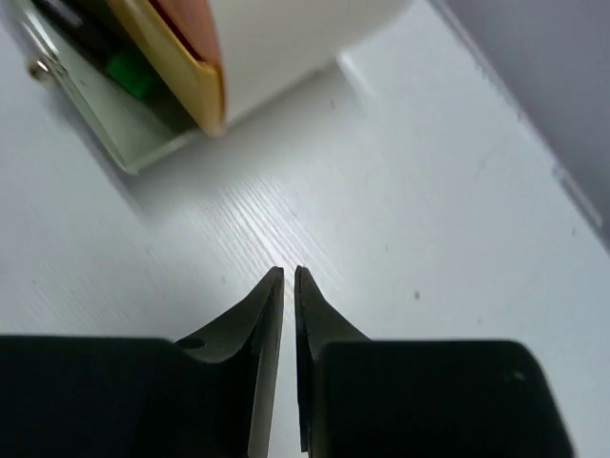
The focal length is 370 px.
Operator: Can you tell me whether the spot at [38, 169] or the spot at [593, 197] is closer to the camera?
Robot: Pretty sure it's the spot at [38, 169].
